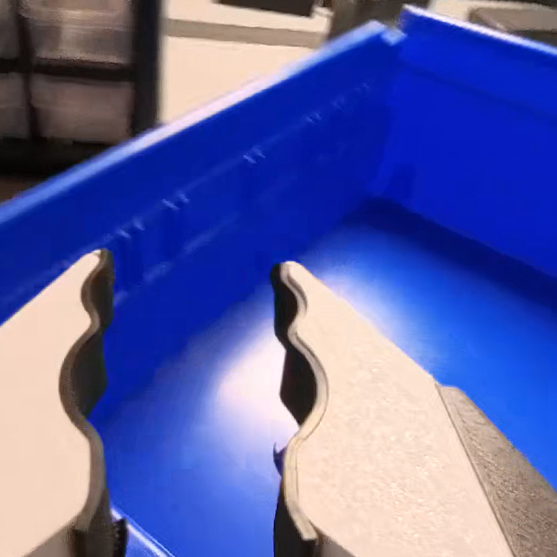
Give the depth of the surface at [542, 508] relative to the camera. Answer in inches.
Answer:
That's 3.1 in.
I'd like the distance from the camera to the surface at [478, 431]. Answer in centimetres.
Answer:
Looks like 9.0 cm.
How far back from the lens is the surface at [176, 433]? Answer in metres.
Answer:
Maybe 0.220 m.
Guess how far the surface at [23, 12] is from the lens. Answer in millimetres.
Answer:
Somewhere near 280 mm.
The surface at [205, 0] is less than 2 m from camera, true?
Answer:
yes
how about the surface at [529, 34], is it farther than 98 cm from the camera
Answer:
no
